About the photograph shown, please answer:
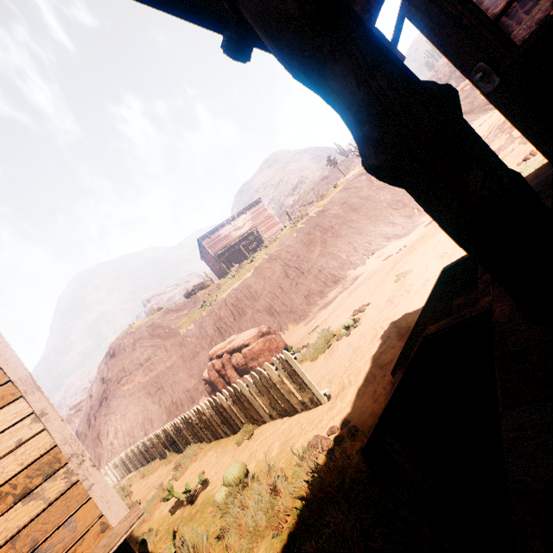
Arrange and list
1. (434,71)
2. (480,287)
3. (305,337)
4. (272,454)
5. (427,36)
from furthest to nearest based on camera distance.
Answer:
(434,71) > (305,337) > (272,454) > (427,36) > (480,287)

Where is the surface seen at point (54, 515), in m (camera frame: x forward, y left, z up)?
(2.65, 2.13, -2.29)

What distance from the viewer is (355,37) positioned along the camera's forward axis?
1.01 metres

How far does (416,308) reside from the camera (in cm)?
494

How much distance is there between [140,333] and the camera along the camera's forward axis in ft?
68.6

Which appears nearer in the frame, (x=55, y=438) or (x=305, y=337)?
(x=55, y=438)

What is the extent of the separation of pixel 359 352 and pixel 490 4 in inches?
2967

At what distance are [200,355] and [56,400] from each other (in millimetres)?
80269

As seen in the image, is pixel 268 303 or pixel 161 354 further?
pixel 161 354

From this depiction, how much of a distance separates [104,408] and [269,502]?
20.7m

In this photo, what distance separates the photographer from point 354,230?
1802 cm

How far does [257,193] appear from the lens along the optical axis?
241 ft

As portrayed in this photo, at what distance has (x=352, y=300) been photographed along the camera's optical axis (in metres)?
10.4

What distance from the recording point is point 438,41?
2.76 metres

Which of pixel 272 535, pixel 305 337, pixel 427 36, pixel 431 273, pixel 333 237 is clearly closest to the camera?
pixel 272 535

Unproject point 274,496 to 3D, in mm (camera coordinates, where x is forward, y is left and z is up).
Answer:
(2979, 23, -2369)

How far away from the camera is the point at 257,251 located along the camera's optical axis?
33844 mm

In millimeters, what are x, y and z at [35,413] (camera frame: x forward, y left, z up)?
(2936, 2555, -1454)

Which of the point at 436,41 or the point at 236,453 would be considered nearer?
the point at 436,41

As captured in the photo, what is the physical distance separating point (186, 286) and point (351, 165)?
1779 inches

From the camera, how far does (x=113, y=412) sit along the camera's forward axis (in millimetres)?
17859

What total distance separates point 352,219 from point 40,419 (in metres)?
18.2

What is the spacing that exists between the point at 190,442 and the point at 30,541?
6193mm
